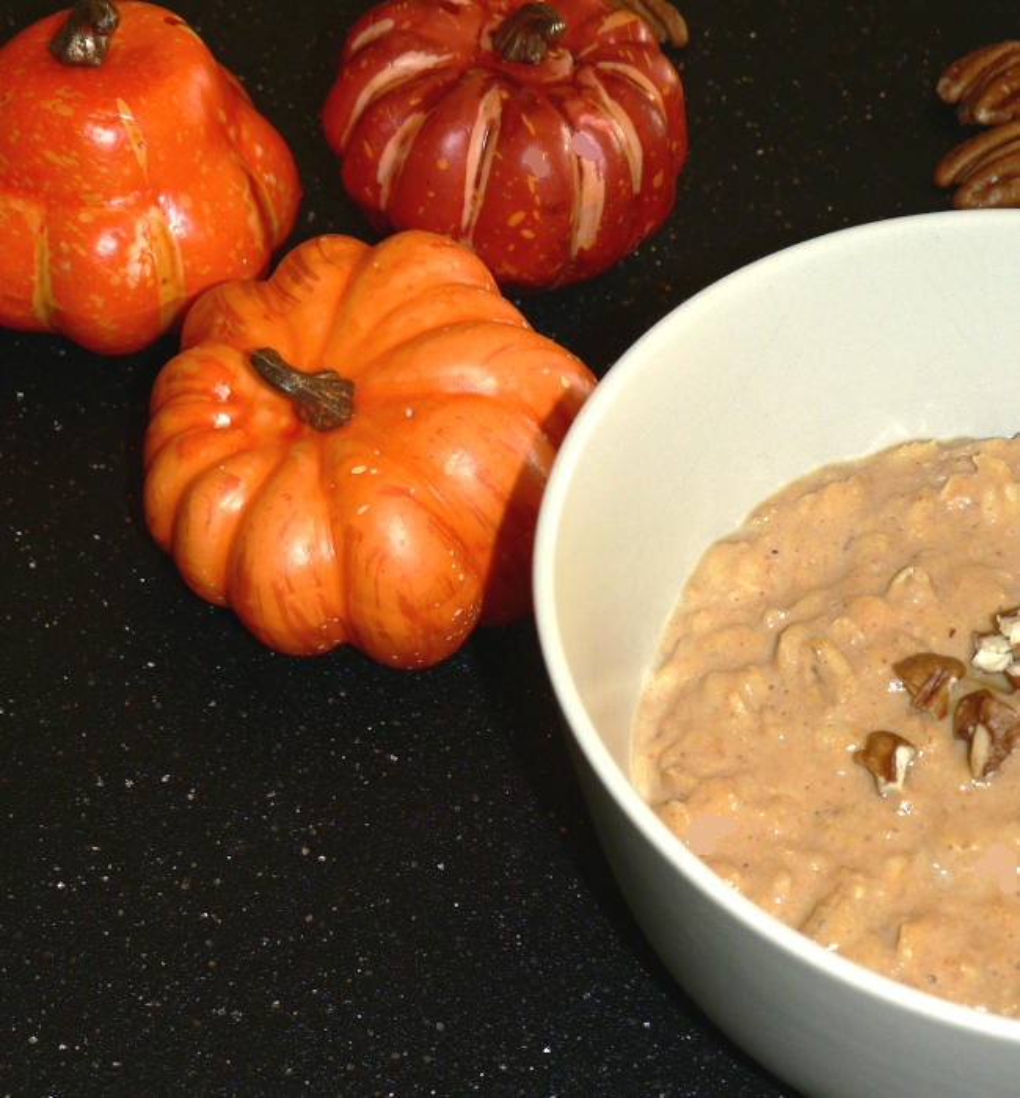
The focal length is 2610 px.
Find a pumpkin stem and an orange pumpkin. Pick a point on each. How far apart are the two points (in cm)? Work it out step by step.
Pumpkin stem: at (308, 389), depth ≈ 46.6 cm
Orange pumpkin: at (358, 447), depth ≈ 46.9 cm
Gap across the image ≈ 1.4 cm
Depth gap = 46.9 − 46.6 = 0.3 cm
Straight-line distance = √(gap across the image² + depth gap²) = √(1.4² + 0.3²) = 1.4 cm
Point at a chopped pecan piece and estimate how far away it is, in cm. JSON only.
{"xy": [929, 679], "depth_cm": 42.7}
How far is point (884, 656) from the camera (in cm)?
43.4
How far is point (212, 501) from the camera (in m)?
0.47
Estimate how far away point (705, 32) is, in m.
0.59
